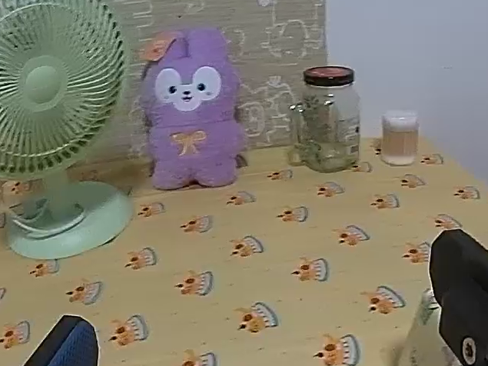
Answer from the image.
<question>To drag the green desk fan away from the centre of the photo, which way should it be pulled, right or left?</question>
<answer>Left.</answer>
<question>Suppose the purple plush toy gets carried past the green desk fan to its far side. Would it go right or left across the image?</question>
<answer>Left.</answer>
